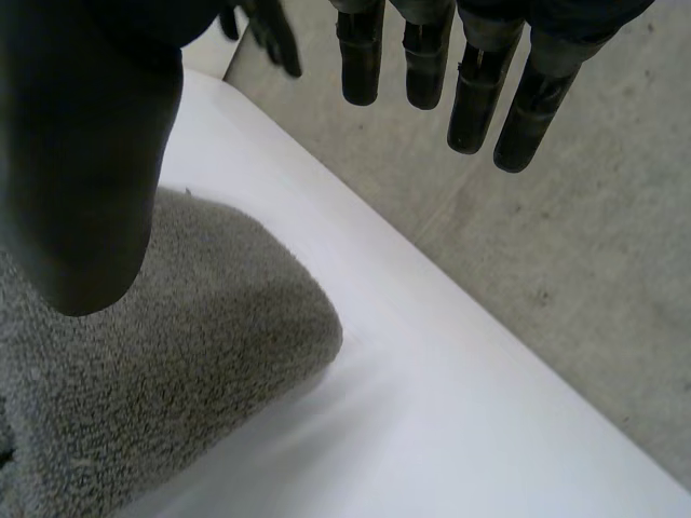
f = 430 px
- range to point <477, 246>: 0.677 m
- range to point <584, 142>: 0.587 m
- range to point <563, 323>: 0.618 m
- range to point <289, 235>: 0.511 m
